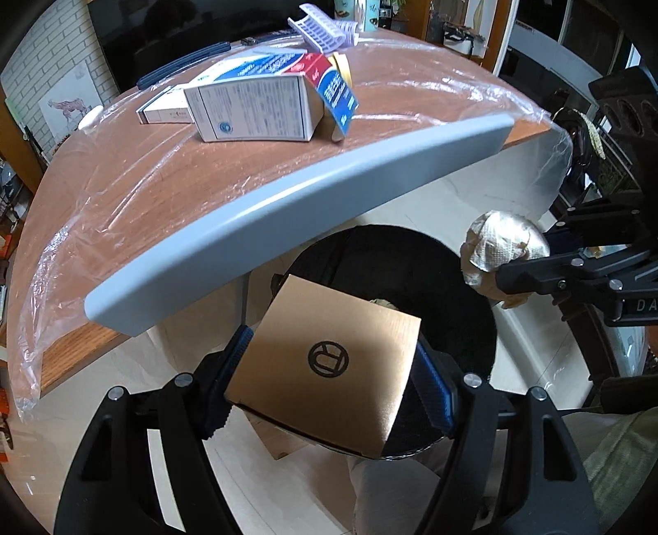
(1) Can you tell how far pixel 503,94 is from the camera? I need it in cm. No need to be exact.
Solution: approximately 19 centimetres
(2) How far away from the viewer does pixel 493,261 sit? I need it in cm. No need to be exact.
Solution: approximately 11 centimetres
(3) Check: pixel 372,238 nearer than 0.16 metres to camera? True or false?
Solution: false
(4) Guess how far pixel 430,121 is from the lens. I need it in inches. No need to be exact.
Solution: approximately 6 inches
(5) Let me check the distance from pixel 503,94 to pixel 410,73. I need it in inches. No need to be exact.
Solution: approximately 5 inches
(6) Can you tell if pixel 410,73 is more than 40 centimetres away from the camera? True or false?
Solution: false
